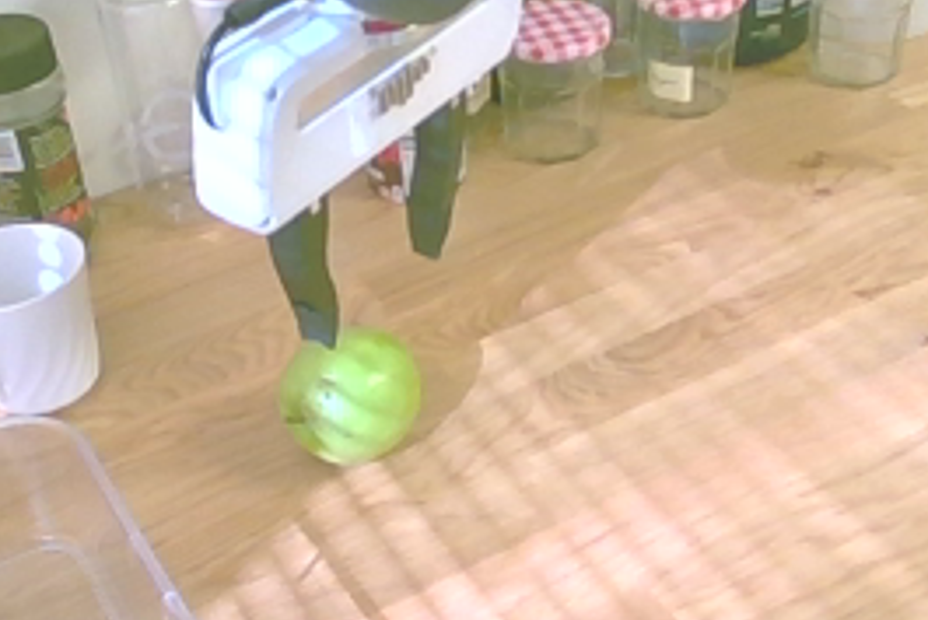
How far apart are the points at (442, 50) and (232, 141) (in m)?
0.131
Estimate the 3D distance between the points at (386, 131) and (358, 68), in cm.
4.0
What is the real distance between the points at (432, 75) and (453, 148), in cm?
6.3
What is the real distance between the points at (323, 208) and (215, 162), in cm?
6.9
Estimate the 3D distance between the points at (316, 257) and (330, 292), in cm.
2.6
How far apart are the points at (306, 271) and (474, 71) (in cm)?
12.8
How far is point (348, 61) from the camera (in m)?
0.570
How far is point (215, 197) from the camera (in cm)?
56.0
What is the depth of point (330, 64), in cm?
56.0
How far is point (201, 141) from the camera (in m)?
0.550
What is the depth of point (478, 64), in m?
0.660
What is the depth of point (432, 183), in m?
0.689
